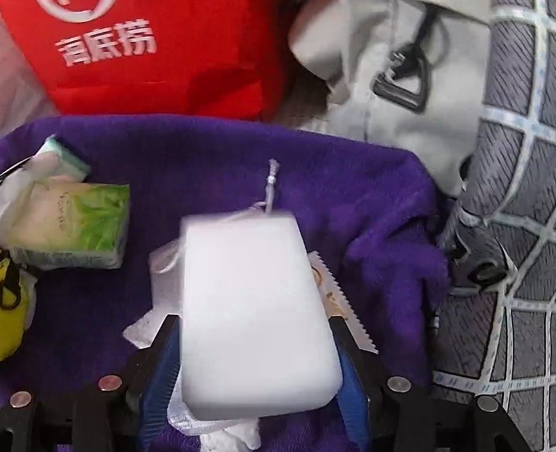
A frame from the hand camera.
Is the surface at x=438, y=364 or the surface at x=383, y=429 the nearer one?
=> The surface at x=383, y=429.
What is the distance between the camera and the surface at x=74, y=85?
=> 21.2 cm.
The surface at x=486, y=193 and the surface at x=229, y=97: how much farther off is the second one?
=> 9.9 cm.
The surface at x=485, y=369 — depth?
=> 9.8 cm.
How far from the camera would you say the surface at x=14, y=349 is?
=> 13.1 cm.
